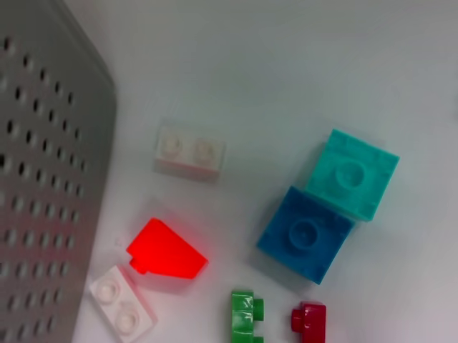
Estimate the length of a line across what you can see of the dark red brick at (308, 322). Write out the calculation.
Real size: about 1.5 cm
Edge pixels: (290, 322), (325, 322)
Size in pixels = 325 - 290 = 35 px
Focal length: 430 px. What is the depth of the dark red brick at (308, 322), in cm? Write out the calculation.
Distance = focal length * real size / size in pixels = 430 * 1.5 / 35 = 18.4 cm
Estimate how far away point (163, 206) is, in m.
0.212
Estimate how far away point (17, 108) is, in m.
0.128
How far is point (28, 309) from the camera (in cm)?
14.9
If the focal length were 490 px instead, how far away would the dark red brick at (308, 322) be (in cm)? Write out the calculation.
Distance = focal length * real size / size in pixels = 490 * 1.5 / 35 = 21.0 cm
